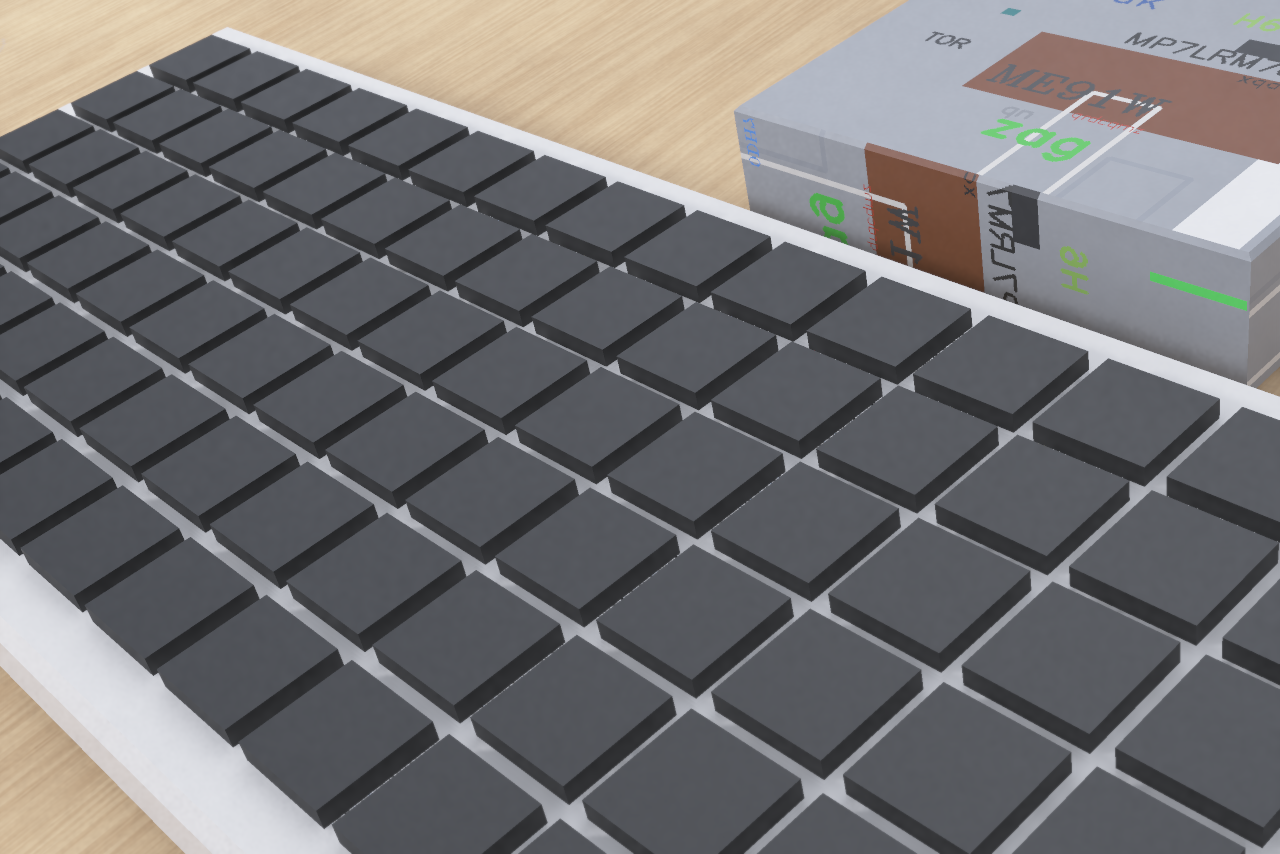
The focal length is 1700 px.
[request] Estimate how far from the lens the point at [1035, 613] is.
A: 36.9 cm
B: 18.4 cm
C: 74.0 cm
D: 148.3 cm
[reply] B
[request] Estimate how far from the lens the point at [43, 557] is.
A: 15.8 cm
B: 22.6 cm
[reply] B
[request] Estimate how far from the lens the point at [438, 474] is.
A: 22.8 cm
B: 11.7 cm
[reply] A
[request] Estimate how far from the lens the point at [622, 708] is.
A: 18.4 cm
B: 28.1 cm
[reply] A
